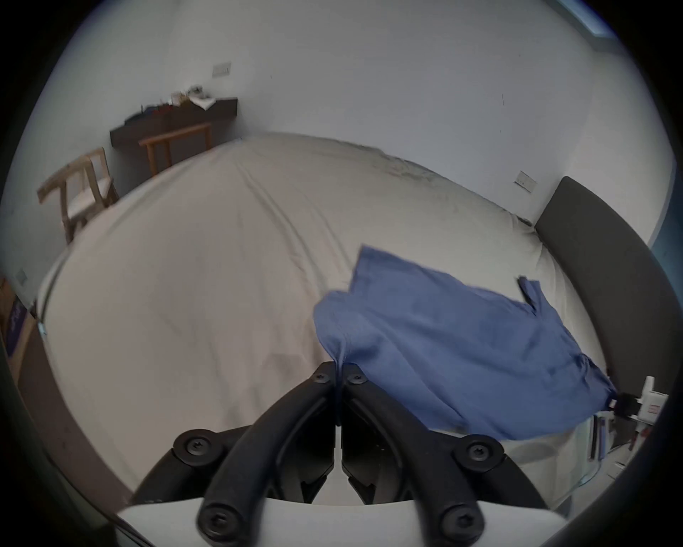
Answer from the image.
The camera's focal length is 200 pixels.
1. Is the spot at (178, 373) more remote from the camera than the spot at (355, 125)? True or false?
False
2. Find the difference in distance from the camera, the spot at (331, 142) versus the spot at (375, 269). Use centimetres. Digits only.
68.2
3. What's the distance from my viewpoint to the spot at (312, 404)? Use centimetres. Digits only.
6.9
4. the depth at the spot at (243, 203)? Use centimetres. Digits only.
43.7
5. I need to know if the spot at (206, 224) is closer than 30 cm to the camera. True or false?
False
